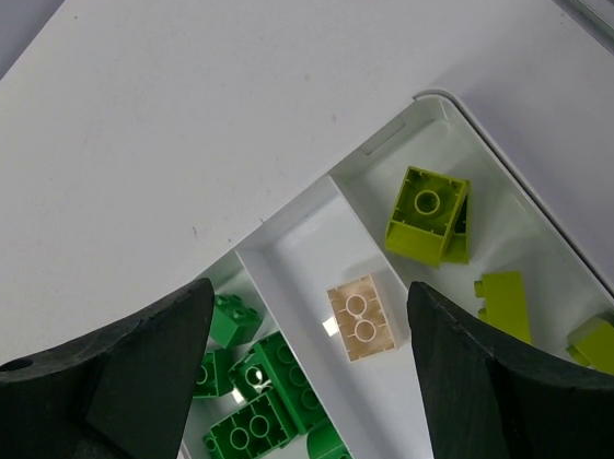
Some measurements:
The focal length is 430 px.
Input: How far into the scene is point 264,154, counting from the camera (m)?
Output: 0.327 metres
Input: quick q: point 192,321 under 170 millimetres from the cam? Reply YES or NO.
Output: YES
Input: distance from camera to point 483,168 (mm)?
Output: 256 millimetres
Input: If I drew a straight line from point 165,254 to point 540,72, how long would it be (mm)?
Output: 299 millimetres
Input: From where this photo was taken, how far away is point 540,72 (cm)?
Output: 25.3 centimetres
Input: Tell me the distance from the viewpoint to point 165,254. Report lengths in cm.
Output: 35.6 centimetres
